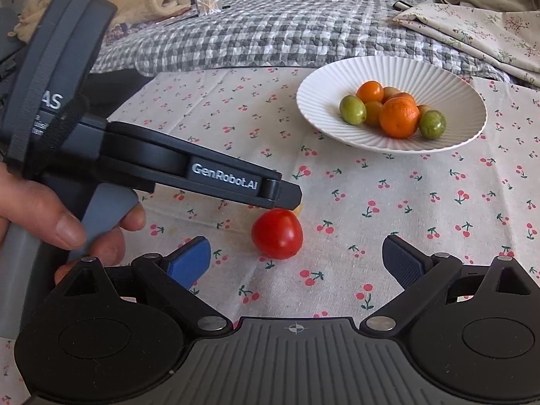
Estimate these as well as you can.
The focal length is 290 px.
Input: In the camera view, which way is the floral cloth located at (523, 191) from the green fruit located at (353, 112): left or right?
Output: right
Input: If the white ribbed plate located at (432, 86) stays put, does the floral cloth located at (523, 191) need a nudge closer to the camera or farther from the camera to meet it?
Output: farther
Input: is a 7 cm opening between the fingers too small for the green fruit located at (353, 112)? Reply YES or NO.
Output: NO
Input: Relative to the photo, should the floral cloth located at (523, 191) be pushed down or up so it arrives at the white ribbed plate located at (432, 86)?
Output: up
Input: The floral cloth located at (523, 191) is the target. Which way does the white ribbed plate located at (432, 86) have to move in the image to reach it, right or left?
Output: right
